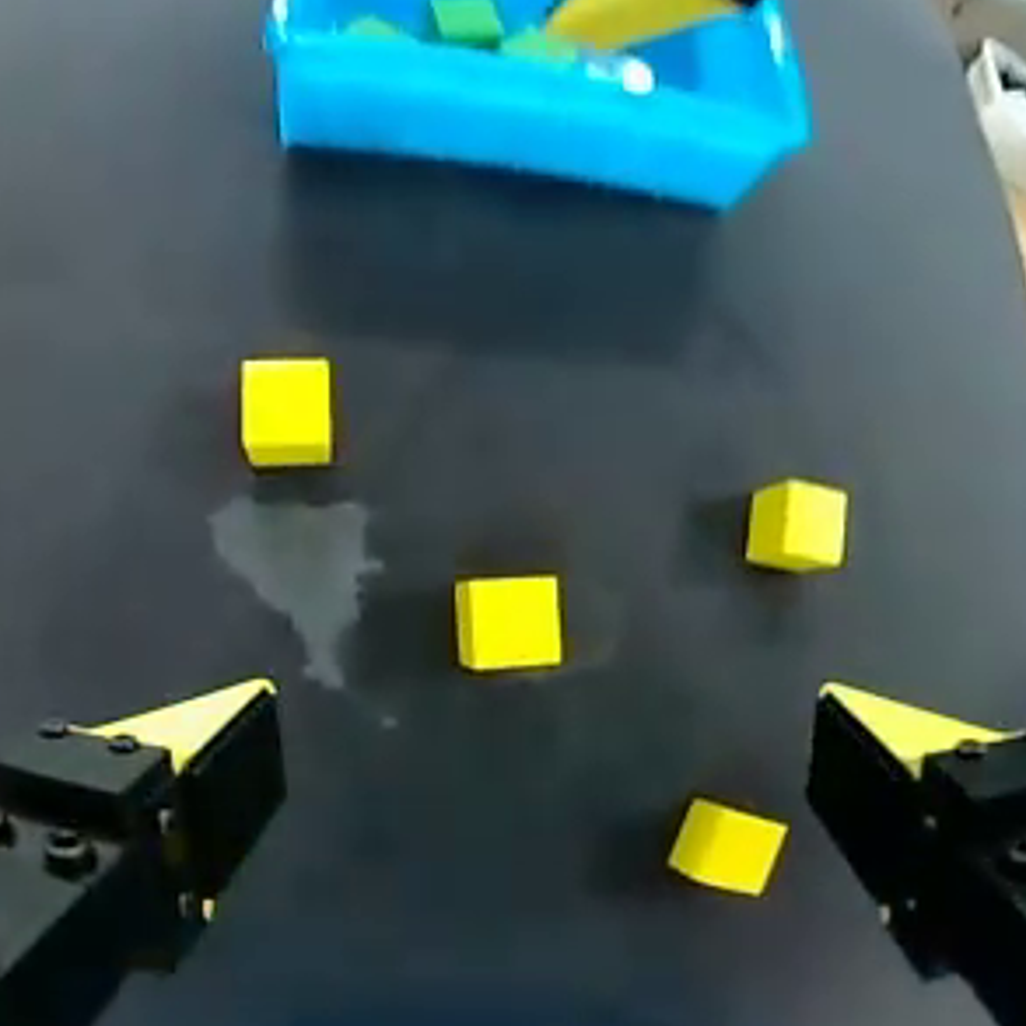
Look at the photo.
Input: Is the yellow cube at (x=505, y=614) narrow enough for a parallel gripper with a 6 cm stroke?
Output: Yep
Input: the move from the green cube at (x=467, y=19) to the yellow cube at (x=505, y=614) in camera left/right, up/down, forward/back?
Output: Right: 2.2 cm; down: 24.8 cm; back: 5.6 cm
